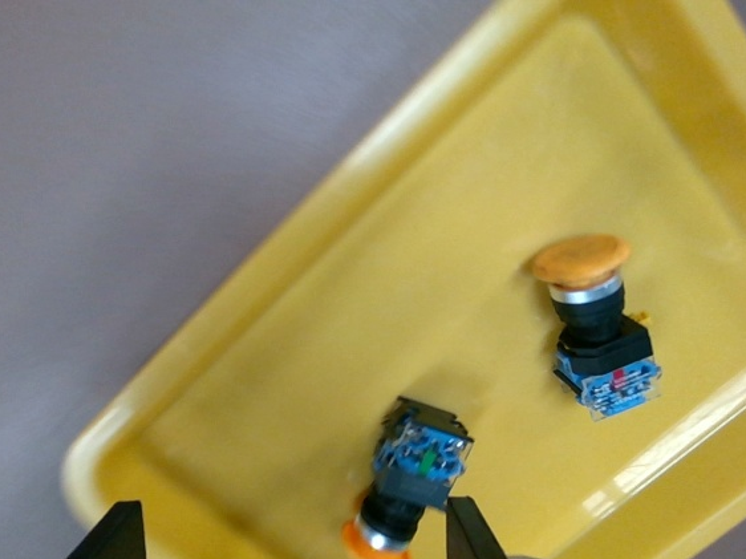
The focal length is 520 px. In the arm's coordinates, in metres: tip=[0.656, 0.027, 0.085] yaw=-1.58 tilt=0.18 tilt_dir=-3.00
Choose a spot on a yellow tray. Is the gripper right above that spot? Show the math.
Yellow tray: pixel (579, 116)
Where the gripper would land: (299, 389)
Error right in the image ≈ 0.123 m
Error up in the image ≈ 0.123 m
Image right, in the arm's axes = (cos(yaw), sin(yaw)) = (cos(-1.58), sin(-1.58)) = (-0.009, -1.000)
Image up, in the arm's axes = (-sin(yaw), cos(yaw)) = (1.000, -0.009)
Move = error right × image right + error up × image up = 0.123 × (-0.009, -1.000) + 0.123 × (1.000, -0.009) = (0.122, -0.124) m
New position = tip + move = (0.656, 0.027) + (0.122, -0.124) = (0.778, -0.097) m
Length of the move = √(0.122² + (-0.124)²) = 0.174 m
Lined up (within 0.02 m)? 0.174 ≥ 0.02, so no
